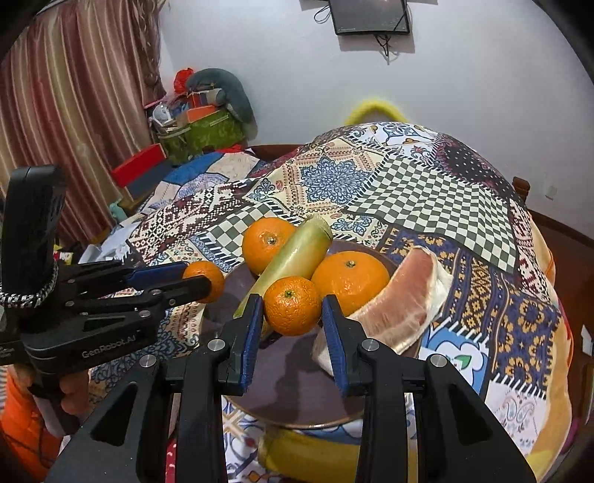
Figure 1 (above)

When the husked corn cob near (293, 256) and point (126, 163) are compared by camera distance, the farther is point (126, 163).
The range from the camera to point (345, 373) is 6.5 centimetres.
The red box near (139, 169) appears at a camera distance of 87.8 centimetres.
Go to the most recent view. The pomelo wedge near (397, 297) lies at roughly 14.4 centimetres from the camera.
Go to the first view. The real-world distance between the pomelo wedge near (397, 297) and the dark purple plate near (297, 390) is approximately 10.0 centimetres.
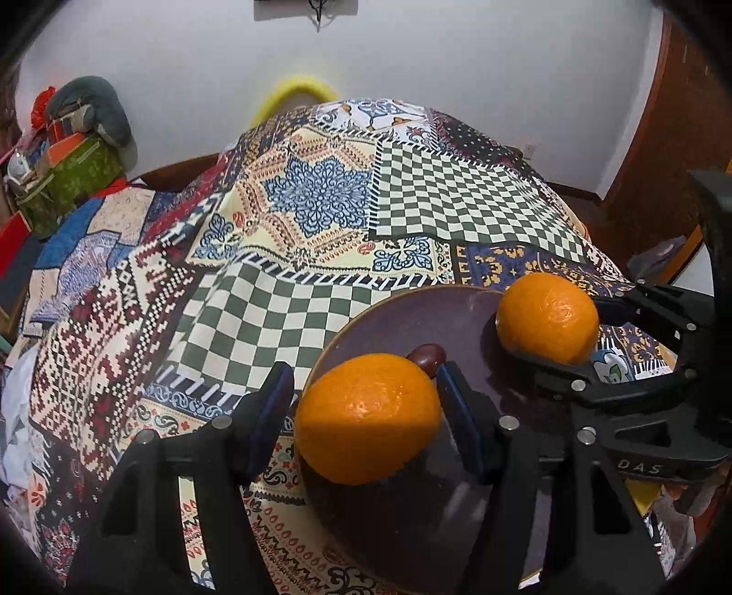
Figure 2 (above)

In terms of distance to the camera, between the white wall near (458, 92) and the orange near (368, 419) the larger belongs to the white wall.
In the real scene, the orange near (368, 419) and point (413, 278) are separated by 15.0 centimetres, point to point.
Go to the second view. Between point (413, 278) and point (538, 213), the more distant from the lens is point (538, 213).
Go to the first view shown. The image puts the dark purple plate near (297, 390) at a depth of 14.9 centimetres.
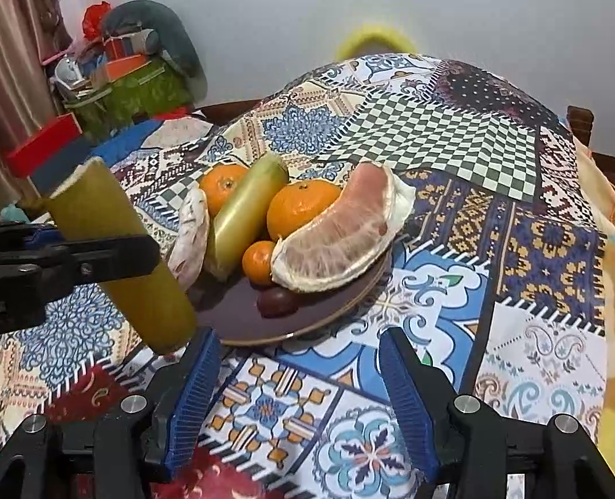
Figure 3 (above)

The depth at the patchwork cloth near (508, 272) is 24.2 centimetres.
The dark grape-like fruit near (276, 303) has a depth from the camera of 23.8 centimetres.
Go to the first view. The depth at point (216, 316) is 20.4 centimetres.
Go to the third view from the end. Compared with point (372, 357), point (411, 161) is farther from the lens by 31.2 centimetres.
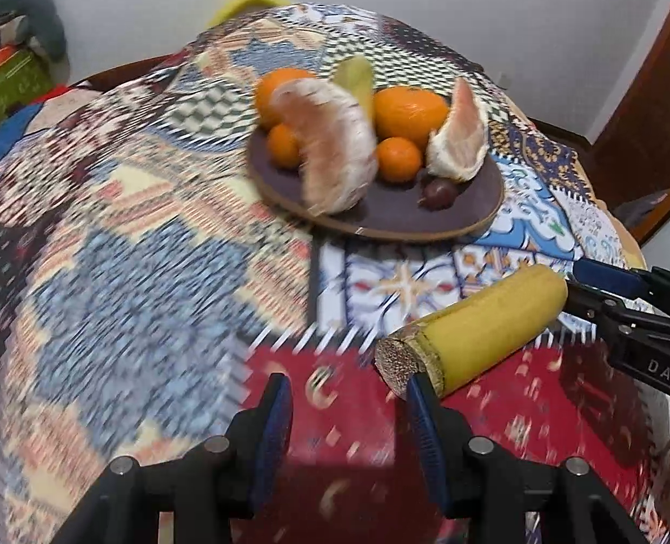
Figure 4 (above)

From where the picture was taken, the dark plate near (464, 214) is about 20.4 centimetres away.
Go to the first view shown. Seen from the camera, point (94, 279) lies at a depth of 12.8 centimetres.
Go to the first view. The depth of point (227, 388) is 6.3 centimetres.
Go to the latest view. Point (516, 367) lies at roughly 15.0 centimetres from the camera.
